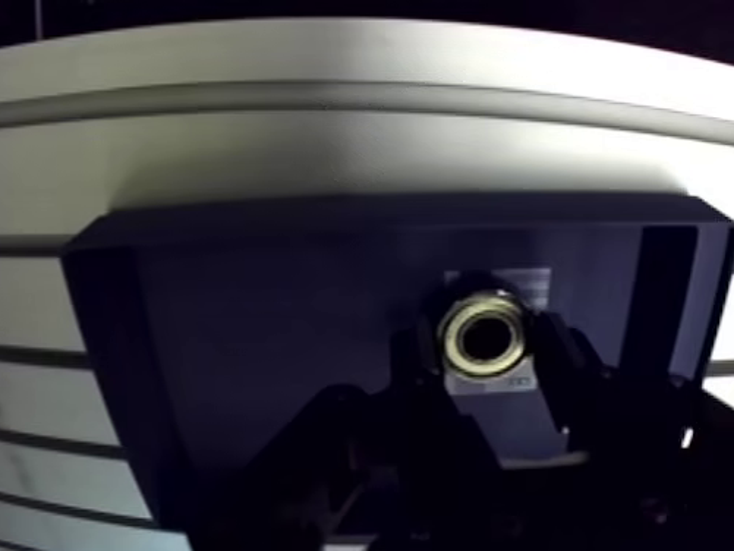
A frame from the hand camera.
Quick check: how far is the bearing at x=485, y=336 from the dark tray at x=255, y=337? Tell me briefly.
Best guess: 7.9 cm.
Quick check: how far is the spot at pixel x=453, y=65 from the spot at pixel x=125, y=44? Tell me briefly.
Best guess: 10.2 cm.
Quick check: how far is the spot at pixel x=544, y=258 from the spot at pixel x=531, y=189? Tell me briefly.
Best guess: 2.3 cm.
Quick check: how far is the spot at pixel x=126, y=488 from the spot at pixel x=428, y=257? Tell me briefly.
Best guess: 18.1 cm.
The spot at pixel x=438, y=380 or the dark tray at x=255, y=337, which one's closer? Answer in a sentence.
The spot at pixel x=438, y=380 is in front.
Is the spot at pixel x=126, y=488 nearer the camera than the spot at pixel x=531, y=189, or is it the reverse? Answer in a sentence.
The nearer one is the spot at pixel x=531, y=189.
